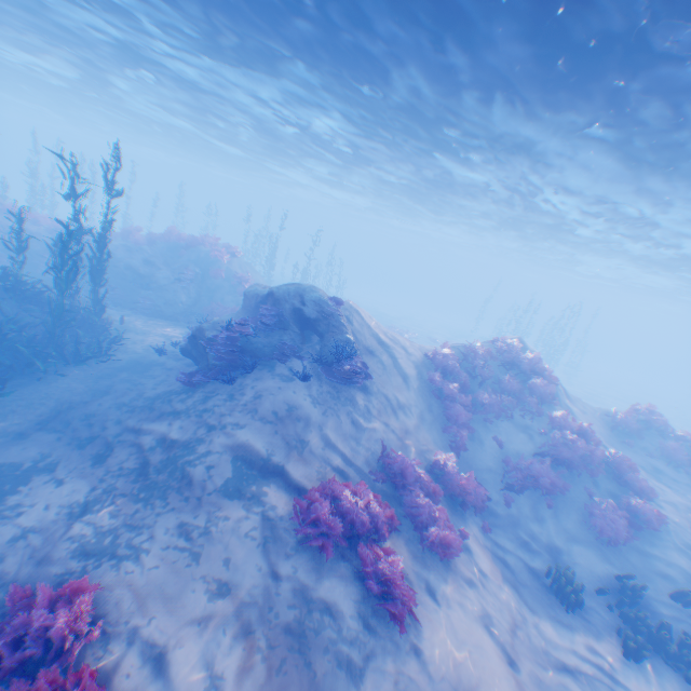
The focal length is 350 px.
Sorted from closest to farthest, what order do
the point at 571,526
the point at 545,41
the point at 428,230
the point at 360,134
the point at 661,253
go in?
the point at 545,41 < the point at 571,526 < the point at 360,134 < the point at 661,253 < the point at 428,230

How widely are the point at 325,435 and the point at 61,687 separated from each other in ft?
20.8

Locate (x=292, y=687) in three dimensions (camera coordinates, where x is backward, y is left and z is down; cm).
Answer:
(-538, 83, 532)

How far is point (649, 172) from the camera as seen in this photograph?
14.0 m

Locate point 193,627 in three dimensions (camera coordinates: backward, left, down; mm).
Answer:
(-5695, 2501, 4654)

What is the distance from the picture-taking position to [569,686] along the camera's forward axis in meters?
7.32

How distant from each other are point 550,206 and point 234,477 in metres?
24.7

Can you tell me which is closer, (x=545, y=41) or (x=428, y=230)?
(x=545, y=41)

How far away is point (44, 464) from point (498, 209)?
30.5 metres

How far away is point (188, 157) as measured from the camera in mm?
52156

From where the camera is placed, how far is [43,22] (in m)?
17.3

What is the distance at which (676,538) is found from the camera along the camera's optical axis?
38.2 feet

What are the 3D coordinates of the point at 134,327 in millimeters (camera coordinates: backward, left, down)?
(-16531, 10100, -852)

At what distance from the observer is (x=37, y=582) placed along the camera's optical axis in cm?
610

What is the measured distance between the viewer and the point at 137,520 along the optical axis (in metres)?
7.10

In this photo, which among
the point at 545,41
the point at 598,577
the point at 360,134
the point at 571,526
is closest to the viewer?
the point at 545,41

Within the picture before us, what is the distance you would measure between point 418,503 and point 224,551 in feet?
16.0

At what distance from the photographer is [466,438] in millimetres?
12586

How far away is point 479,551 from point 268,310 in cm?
975

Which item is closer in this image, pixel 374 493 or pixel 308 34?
pixel 374 493

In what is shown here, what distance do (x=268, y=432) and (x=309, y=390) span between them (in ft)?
6.41

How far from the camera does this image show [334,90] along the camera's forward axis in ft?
49.7
